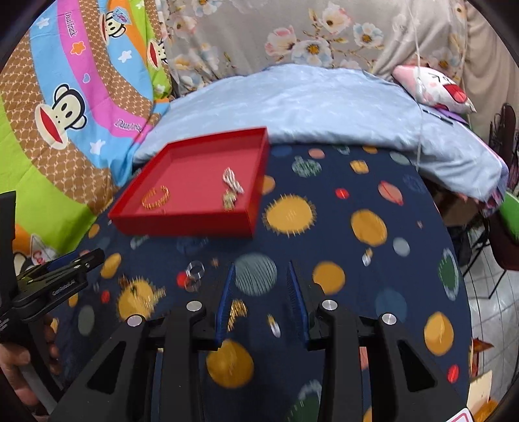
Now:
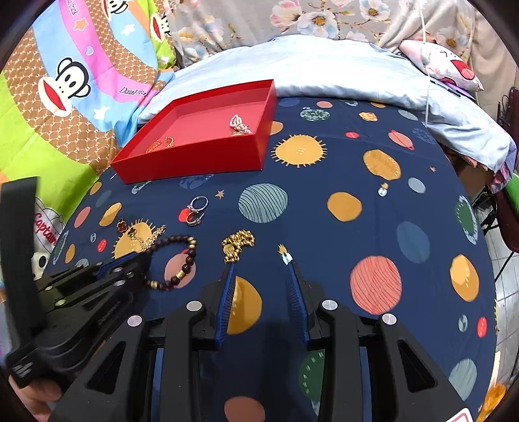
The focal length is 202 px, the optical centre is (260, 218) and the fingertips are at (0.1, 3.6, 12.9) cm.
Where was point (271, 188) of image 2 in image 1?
[261, 259]
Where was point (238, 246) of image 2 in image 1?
[232, 316]
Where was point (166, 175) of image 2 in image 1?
[163, 234]
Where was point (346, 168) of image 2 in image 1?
[334, 235]
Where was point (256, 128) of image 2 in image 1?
[249, 194]
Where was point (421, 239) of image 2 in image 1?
[399, 303]
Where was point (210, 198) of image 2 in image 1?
[206, 265]
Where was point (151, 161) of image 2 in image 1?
[147, 221]
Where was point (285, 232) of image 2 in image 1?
[274, 304]
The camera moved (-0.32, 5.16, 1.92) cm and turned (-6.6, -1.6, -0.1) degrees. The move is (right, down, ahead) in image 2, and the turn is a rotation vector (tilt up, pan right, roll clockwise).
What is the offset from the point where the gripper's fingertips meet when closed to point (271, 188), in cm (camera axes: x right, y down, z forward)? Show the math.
Same point in image 1: (261, 259)
Lens distortion: small
Corrected for the turn = (261, 259) rotated by (6.6, 1.6, 0.1) degrees = (267, 235)
Disparity in y = 235 − 188 = 47 px
Pixels from centre = 235 − 218 = 17 px
Depth = (focal length × move down − pixels from centre × move ahead) ÷ disparity = (202 × 5.16 − 17 × 1.92) ÷ 47 = (1042.32 − 32.64) ÷ 47 = 1009.68 ÷ 47 = 21.5 cm
Right of the camera = (x − centre x) × depth ÷ focal length = (271 − 260) × 21.5 ÷ 202 = 1.2 cm
Down from the camera = (y − centre y) × depth ÷ focal length = (188 − 218) × 21.5 ÷ 202 = -3.2 cm
Offset = (right, down, depth) − fingertips = (1.2, -3.2, 21.5) − (0.1, 3.6, 12.9) = (1.1, -6.8, 8.6) cm
Would closing now pinch that exact spot? no
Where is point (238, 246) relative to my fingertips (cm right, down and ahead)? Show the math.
Same point in image 1: (232, 316)
Lens distortion: too large to triangulate
Depth ≈ 17.7 cm
Right of the camera = (x − centre x) × depth ÷ focal length = (238 − 260) × 17.7 ÷ 202 = -1.9 cm
Down from the camera = (y − centre y) × depth ÷ focal length = (246 − 218) × 17.7 ÷ 202 = 2.5 cm
Offset = (right, down, depth) − fingertips = (-1.9, 2.5, 17.7) − (0.1, 3.6, 12.9) = (-2.0, -1.1, 4.8) cm
Would closing now pinch that exact spot? no
